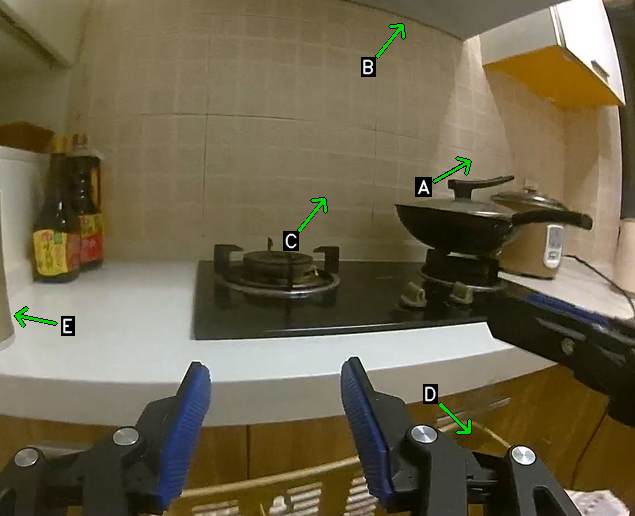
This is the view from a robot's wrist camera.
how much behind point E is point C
561 millimetres.

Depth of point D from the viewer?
179 millimetres.

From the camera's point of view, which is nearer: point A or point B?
Point B.

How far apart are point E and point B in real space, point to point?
1177 millimetres.

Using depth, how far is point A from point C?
521 millimetres.

